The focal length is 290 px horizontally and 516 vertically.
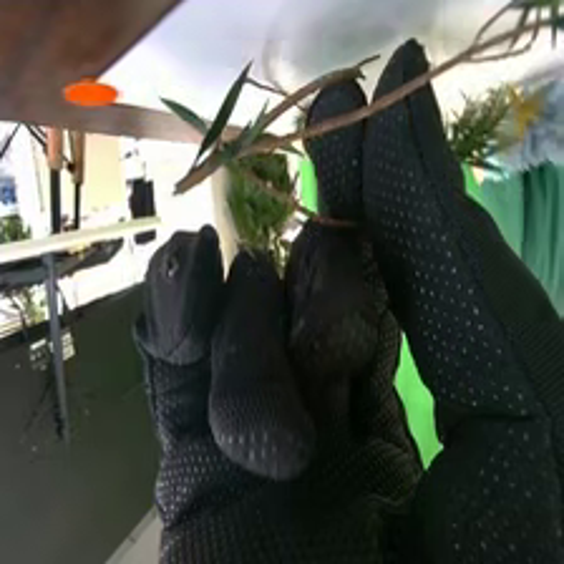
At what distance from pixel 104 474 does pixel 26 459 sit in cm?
14.9

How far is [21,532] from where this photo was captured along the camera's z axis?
55.4cm

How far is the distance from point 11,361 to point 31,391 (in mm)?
48

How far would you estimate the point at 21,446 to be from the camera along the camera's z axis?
0.557 m

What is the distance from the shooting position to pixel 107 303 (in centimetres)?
70.0

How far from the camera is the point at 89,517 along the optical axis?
640 mm

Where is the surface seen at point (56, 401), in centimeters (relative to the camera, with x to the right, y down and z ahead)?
(-47.9, 14.4, 59.1)

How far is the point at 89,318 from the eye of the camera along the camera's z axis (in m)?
0.665

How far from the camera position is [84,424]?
642 millimetres

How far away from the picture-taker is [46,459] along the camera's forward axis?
1.924 ft

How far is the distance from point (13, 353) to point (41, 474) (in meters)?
0.149

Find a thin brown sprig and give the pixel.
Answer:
(283, 139)

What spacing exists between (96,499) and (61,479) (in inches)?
3.13

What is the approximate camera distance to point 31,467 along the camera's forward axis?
22.35 inches

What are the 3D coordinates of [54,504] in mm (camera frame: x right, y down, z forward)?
(-485, 266, 592)
